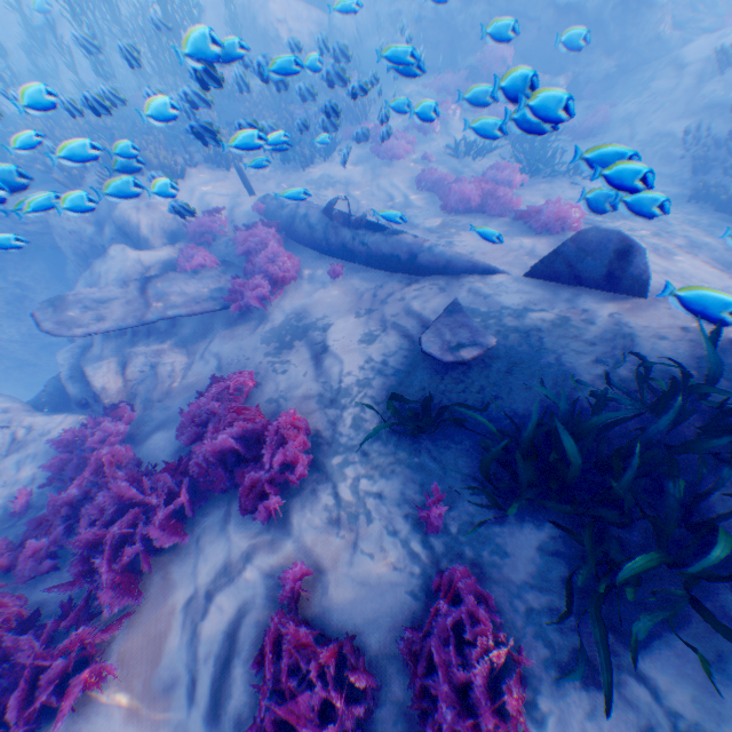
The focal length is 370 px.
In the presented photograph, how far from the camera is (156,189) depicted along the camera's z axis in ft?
19.2

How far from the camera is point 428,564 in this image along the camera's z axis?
3824 mm

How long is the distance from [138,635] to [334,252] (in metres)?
8.04

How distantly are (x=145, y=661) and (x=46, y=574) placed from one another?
7.54 feet

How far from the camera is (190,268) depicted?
9.13 m

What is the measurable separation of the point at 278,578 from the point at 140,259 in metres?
9.04

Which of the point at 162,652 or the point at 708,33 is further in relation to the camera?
the point at 708,33

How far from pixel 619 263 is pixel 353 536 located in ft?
17.4

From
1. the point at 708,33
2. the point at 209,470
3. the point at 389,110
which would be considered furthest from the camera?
the point at 708,33

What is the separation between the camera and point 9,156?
11.6 m

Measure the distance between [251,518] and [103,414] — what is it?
4.71 meters

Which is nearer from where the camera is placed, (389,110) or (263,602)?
(263,602)

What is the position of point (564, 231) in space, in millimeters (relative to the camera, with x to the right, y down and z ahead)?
(4537, -3072, 8367)

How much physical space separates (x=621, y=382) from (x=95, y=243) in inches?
556

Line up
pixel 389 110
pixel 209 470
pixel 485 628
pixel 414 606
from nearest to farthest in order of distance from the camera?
pixel 485 628, pixel 414 606, pixel 209 470, pixel 389 110

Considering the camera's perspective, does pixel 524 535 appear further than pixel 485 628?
Yes

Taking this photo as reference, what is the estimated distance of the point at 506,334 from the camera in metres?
5.49

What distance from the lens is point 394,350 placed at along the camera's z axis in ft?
19.5

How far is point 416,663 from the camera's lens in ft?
10.7

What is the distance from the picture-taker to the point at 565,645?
10.4 ft

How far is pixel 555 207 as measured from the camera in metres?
8.41

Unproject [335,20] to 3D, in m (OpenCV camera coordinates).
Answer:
(-1.42, -16.23, 17.17)

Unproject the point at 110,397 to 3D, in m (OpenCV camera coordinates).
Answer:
(-5.33, 0.66, 7.64)
